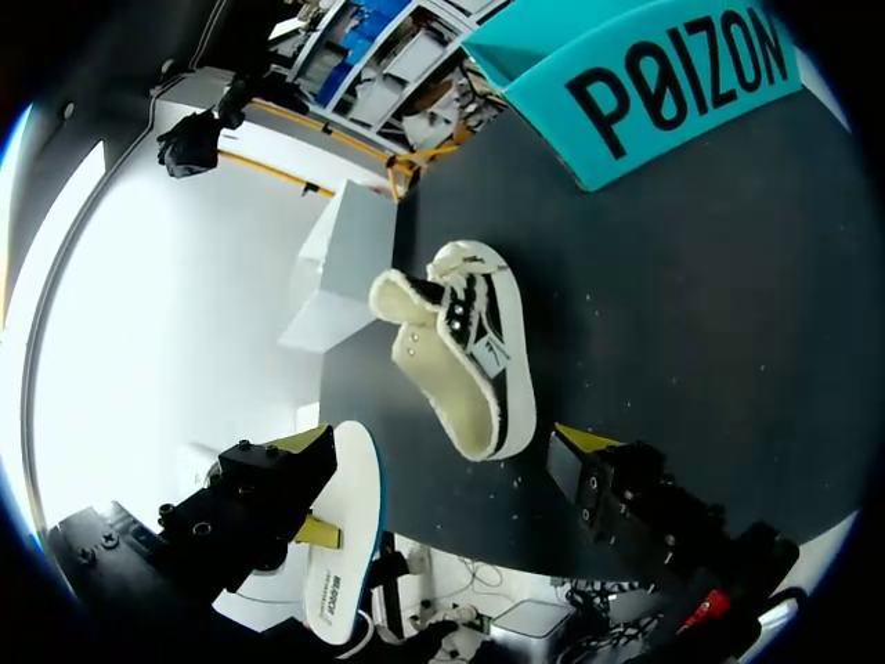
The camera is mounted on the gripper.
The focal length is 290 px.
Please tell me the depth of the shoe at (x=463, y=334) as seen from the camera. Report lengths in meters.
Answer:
about 0.254 m
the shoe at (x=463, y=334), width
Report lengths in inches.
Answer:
about 5.0 in
